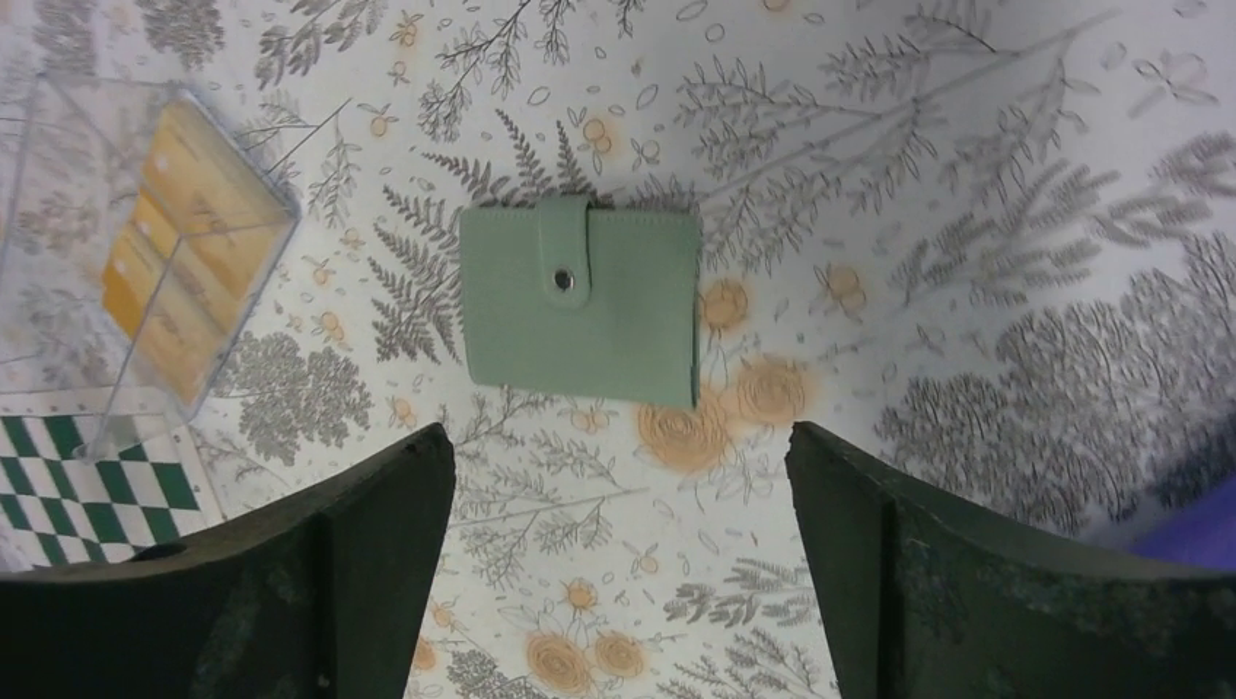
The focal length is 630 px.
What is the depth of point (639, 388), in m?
0.26
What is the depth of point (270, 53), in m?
0.29
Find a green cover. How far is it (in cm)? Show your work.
Position in the image: (580, 273)
Edges: (576, 394), (580, 196)
Span in the image = sqrt((580 - 576)^2 + (394 - 196)^2) = 198 px
Physical span: about 8.3 cm
Distance from the camera = focal length * physical span / span in the image = 630 * 8.3 / 198 = 26.4 cm
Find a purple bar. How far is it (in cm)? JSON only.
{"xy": [1195, 538], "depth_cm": 18.6}
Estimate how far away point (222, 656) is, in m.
0.06
